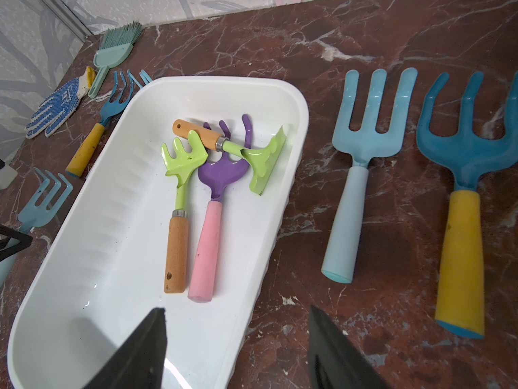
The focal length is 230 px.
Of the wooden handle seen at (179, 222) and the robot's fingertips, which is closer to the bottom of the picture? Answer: the robot's fingertips
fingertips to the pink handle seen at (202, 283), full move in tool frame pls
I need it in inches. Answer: left 1.3in, down 3.9in, forward 4.1in
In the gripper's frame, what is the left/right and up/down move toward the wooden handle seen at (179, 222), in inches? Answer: left 2.7in, down 2.8in
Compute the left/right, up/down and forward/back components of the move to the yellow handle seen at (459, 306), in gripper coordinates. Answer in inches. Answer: right 6.2in, down 2.1in, forward 1.9in
